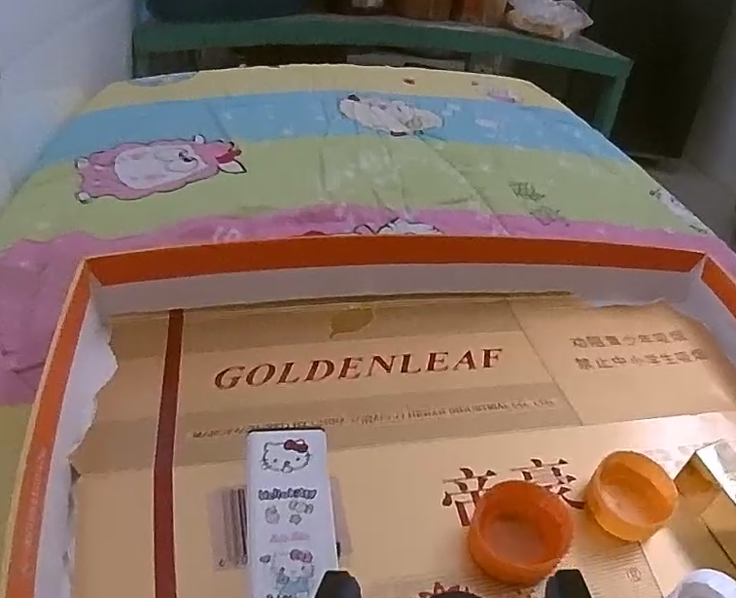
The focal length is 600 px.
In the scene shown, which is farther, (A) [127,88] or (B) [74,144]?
(A) [127,88]

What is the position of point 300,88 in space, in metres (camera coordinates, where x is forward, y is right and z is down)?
(0.544, -0.067, -0.202)

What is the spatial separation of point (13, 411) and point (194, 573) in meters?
0.108

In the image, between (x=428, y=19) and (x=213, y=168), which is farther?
(x=428, y=19)

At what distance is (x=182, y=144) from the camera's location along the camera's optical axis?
420 millimetres

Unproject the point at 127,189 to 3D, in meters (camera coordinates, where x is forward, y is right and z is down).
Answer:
(0.356, -0.152, -0.075)

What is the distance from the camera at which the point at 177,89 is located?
54.5 cm

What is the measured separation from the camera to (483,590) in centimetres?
15.3

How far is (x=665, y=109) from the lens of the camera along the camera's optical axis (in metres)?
1.970

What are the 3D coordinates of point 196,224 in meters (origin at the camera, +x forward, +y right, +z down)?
(0.318, -0.093, -0.043)

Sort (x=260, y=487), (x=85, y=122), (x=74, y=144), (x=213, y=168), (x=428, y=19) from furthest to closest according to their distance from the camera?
1. (x=428, y=19)
2. (x=85, y=122)
3. (x=74, y=144)
4. (x=213, y=168)
5. (x=260, y=487)

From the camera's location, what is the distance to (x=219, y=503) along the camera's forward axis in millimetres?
171

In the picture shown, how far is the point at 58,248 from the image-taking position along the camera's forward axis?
0.972 ft

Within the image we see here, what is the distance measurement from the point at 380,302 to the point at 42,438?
0.496ft

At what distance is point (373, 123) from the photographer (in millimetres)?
472

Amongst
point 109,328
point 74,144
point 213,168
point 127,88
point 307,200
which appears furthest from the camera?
point 127,88

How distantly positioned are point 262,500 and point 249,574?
0.023 m

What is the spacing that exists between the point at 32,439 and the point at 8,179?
306mm

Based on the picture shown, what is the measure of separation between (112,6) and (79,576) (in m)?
0.721

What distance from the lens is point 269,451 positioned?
0.173m

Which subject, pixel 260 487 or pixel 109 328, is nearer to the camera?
pixel 260 487

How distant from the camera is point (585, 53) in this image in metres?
0.914

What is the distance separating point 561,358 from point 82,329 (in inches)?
7.65
